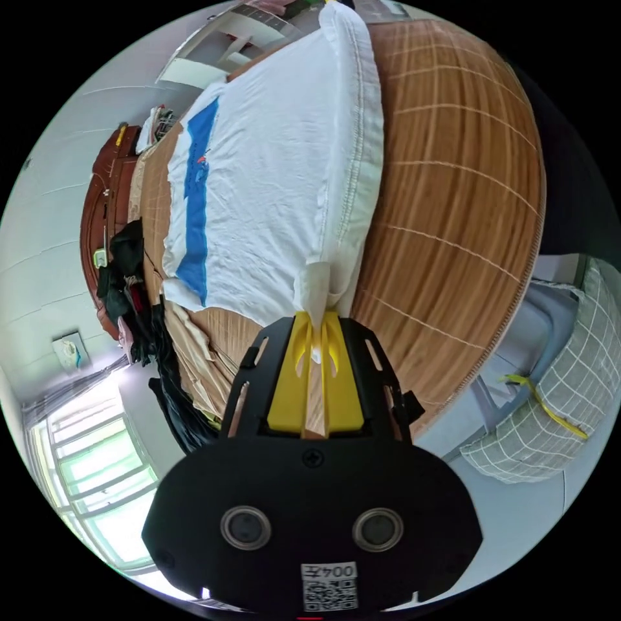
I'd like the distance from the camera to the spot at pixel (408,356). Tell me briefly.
About 13.0 centimetres from the camera.
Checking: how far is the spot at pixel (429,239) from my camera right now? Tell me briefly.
Around 10.0 centimetres.
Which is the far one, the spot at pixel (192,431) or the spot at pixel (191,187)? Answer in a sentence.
It's the spot at pixel (192,431).
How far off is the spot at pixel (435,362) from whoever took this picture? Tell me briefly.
Roughly 11.8 centimetres from the viewpoint.
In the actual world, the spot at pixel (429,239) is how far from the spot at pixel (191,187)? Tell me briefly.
Roughly 53.3 centimetres.
